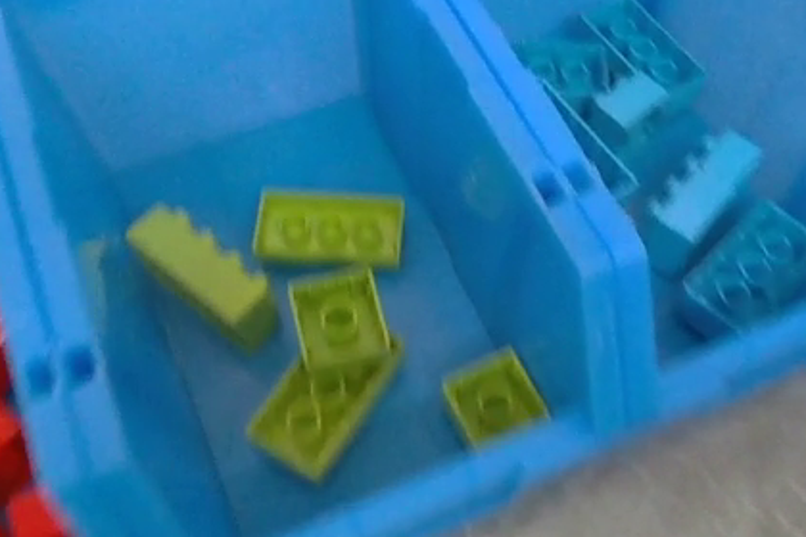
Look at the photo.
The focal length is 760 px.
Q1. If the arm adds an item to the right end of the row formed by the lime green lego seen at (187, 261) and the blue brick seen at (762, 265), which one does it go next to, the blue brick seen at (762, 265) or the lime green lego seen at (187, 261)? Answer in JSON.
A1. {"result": "the blue brick"}

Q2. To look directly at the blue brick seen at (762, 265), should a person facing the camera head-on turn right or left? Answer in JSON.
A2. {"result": "left"}

